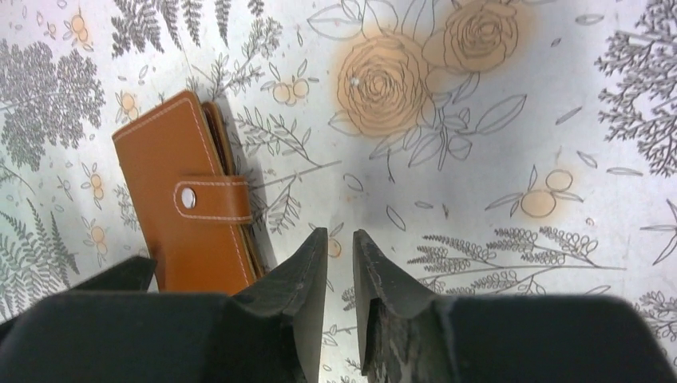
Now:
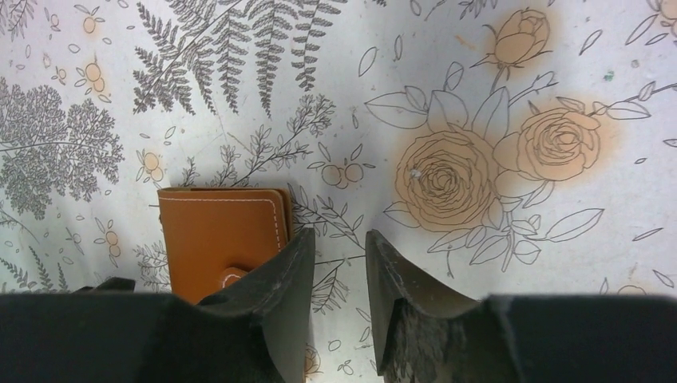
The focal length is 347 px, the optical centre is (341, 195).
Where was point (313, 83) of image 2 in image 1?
[262, 8]
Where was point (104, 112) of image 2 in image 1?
[87, 60]
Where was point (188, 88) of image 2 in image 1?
[158, 28]
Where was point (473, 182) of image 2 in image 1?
[406, 83]
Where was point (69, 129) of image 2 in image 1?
[58, 80]
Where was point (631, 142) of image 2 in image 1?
[546, 24]
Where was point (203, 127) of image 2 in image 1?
[171, 62]
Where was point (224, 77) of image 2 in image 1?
[187, 13]
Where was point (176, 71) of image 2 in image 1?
[147, 12]
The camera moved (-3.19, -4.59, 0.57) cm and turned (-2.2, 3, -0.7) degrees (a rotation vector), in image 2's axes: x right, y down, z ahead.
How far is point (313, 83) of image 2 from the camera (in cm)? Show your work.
Match in image 1: (262, 8)
Lens distortion: small
Corrected for the turn = (262, 8) rotated by (2.2, -3, 0.7) degrees = (243, -13)
Parallax in y = -13 - 83 = -96 px
Pixels from centre = -13 - 195 = -208 px
Depth = (focal length × move down - pixels from centre × move ahead) / parallax = (347 × (-4.59) - (-208) × 0.57) / (-96) = (-1592.73 - (-118.56)) / (-96) = -1474.17 / (-96) = 15.4 cm
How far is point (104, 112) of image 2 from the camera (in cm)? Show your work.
Match in image 1: (87, 60)
Lens distortion: small
Corrected for the turn = (87, 60) rotated by (2.2, -3, 0.7) degrees = (55, 35)
Parallax in y = 35 - 112 = -77 px
Pixels from centre = 35 - 195 = -160 px
Depth = (focal length × move down - pixels from centre × move ahead) / parallax = (347 × (-4.59) - (-160) × 0.57) / (-77) = (-1592.73 - (-91.2)) / (-77) = -1501.53 / (-77) = 19.5 cm
